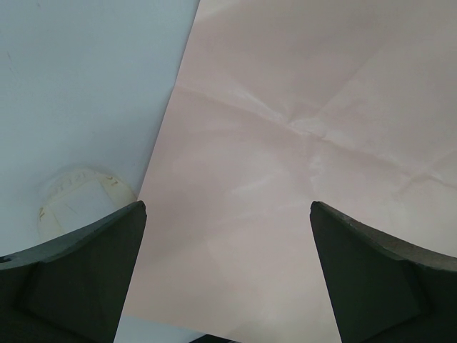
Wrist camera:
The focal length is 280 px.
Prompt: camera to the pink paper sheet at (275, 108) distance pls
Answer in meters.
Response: 0.321 m

